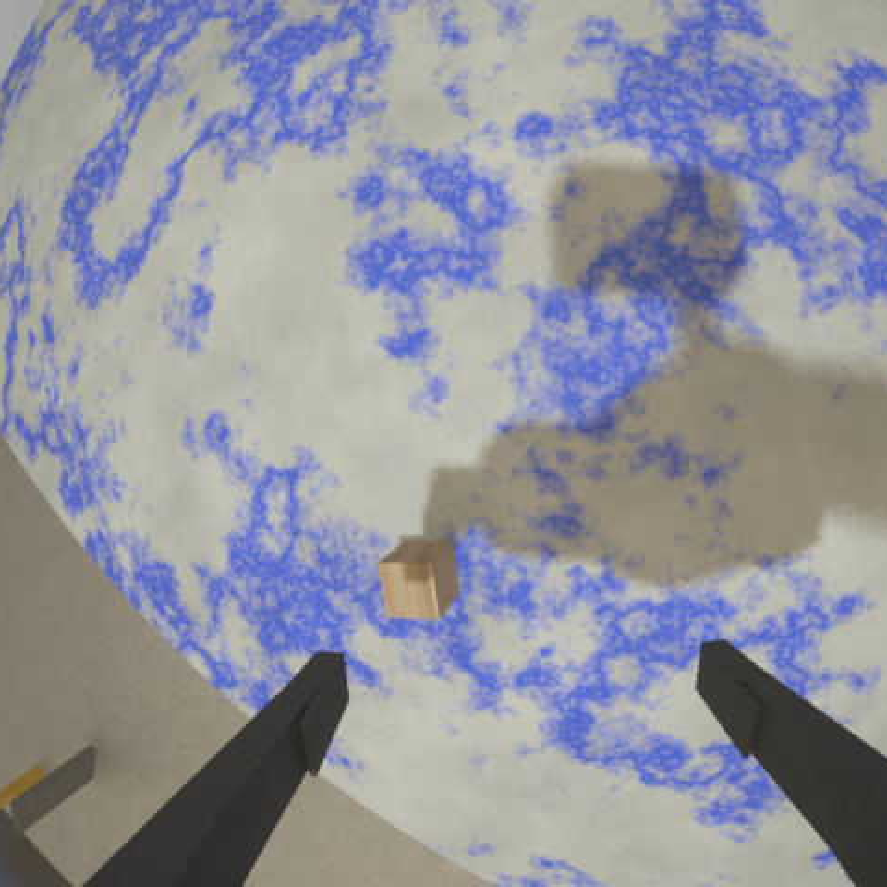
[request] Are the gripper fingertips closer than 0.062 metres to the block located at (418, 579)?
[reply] Nope
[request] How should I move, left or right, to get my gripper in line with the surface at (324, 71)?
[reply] Left for the surface at (324, 71).
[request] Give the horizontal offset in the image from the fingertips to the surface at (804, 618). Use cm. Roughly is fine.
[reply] 14 centimetres right, roughly.
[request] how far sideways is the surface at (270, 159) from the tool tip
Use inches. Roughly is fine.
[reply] Estimate: 5 inches left.
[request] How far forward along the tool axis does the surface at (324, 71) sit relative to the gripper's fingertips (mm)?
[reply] Something like 109 millimetres.
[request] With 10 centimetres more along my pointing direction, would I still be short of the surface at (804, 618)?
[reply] Nope
